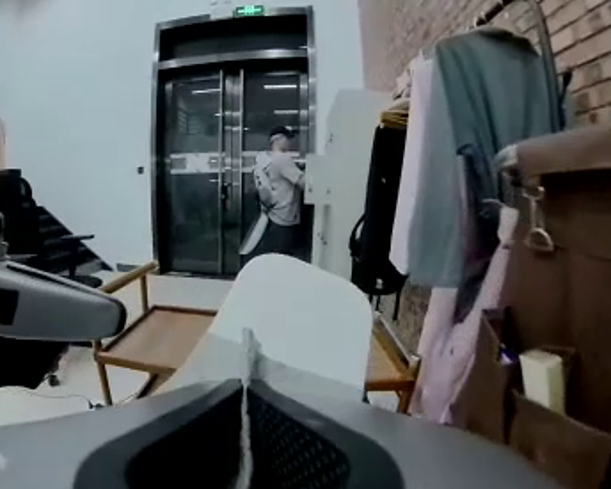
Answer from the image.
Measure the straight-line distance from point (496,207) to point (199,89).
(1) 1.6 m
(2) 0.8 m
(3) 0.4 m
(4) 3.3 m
4
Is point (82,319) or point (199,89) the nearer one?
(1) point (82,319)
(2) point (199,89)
1
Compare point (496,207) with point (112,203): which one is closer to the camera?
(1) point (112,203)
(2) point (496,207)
2
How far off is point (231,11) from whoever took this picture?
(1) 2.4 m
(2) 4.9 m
1
